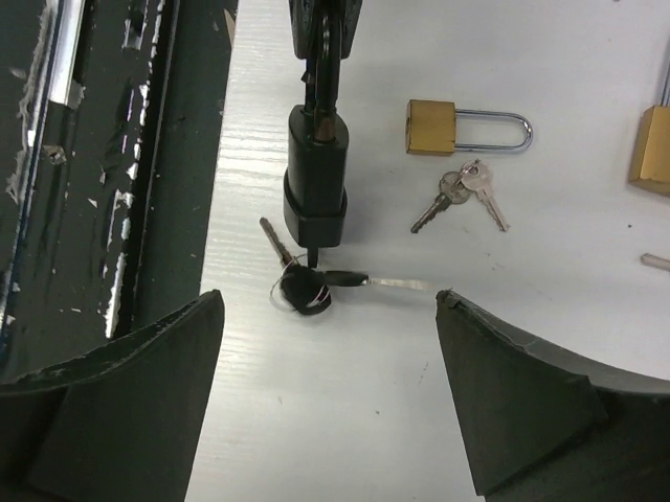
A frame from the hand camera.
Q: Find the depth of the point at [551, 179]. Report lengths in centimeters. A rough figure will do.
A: 24 cm.
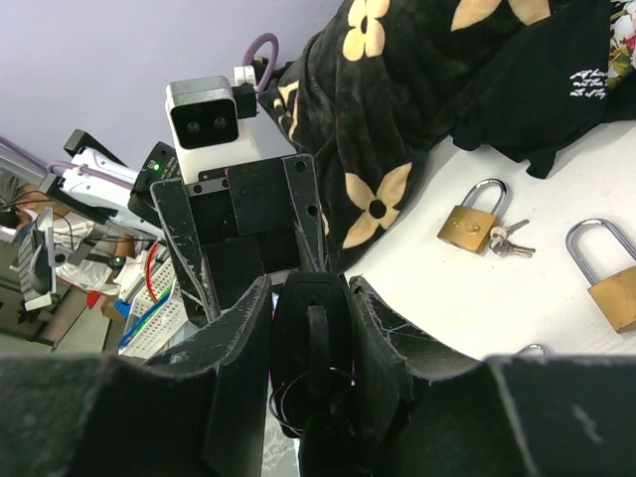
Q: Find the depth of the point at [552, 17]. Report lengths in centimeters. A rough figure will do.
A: 42 cm.
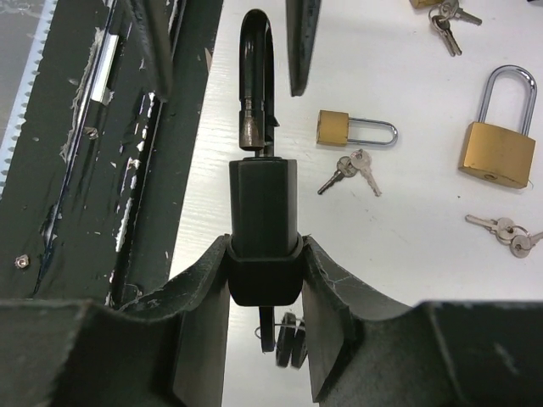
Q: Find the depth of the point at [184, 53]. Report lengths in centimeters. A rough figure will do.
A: 33 cm.
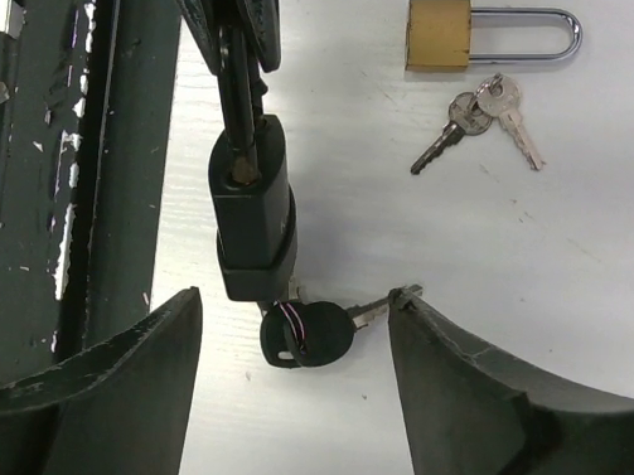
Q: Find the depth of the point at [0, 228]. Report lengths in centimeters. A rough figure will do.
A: 24 cm.
